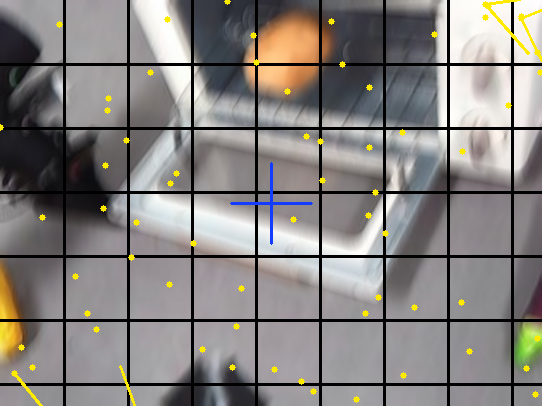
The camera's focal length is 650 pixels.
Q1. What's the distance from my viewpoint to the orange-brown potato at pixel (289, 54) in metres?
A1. 0.607m

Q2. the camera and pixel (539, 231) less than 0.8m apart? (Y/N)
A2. Y

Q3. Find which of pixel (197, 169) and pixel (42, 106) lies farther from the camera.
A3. pixel (197, 169)

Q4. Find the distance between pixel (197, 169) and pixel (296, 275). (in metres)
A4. 0.187m

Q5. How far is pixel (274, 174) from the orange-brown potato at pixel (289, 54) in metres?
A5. 0.141m

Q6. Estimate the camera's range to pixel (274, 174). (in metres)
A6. 0.702m

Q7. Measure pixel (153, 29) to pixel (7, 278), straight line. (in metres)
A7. 0.296m

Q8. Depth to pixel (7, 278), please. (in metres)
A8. 0.664m

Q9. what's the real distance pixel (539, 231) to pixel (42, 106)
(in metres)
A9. 0.472m

